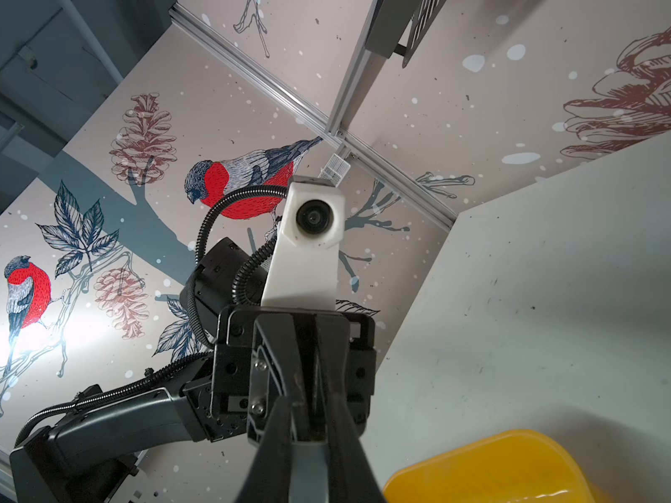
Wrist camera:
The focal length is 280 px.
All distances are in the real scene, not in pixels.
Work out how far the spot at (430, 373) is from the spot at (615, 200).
Estimated: 35.4 cm.
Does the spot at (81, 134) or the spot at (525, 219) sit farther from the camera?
The spot at (81, 134) is further.
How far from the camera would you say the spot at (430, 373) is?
It's about 52.4 cm away.
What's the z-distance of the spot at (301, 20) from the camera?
That's 58.7 cm.
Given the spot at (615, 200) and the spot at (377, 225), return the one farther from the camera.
It would be the spot at (377, 225).
